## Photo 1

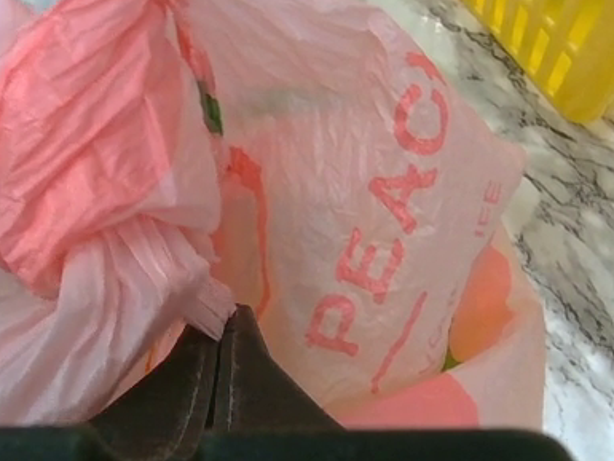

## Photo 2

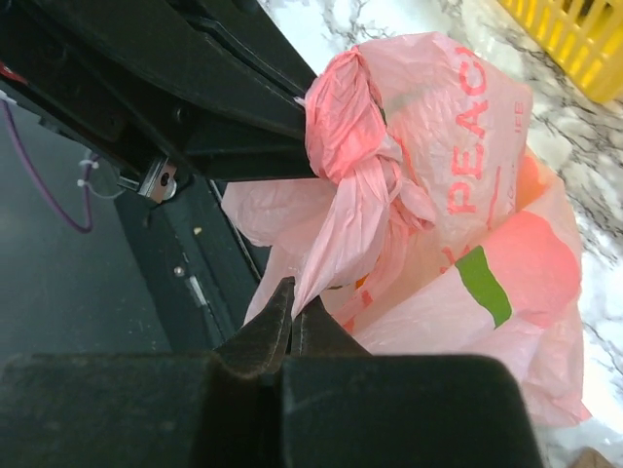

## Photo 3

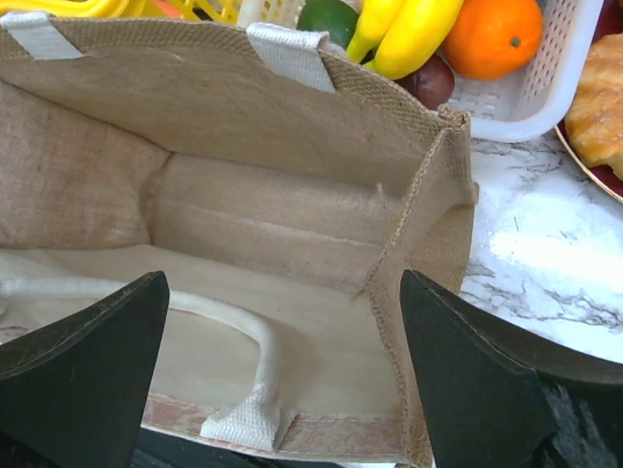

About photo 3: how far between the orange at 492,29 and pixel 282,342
about 10.9 inches
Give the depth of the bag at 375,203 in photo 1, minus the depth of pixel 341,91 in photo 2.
1.0 inches
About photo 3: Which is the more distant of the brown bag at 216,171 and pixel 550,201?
the brown bag at 216,171
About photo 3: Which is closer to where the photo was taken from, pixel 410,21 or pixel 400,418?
pixel 400,418
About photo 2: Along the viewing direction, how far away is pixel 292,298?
about 4.7 inches
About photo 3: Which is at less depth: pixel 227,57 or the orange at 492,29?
pixel 227,57
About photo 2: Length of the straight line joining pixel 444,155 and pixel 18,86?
about 5.9 inches
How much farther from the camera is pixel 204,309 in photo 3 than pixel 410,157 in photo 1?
7.5 inches
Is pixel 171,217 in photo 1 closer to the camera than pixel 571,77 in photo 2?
yes
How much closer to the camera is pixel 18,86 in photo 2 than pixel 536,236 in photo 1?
8.4 inches
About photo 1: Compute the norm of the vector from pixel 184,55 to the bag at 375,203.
about 2.5 inches
